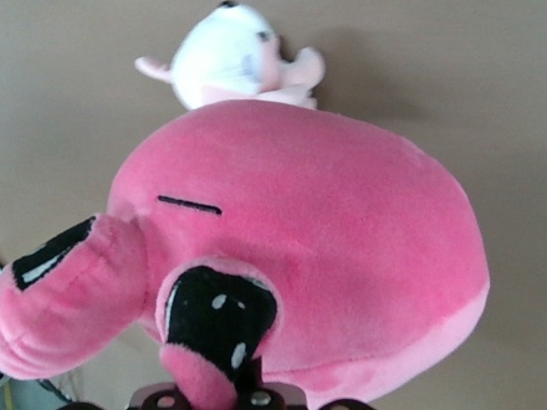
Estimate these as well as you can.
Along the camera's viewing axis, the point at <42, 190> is 33.9 inches out.
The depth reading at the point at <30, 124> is 32.4 inches.
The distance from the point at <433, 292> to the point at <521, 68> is 14.8 inches.
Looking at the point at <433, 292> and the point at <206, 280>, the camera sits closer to the point at <206, 280>.
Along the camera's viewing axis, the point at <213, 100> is 17.1 inches out.
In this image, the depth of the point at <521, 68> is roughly 17.9 inches.
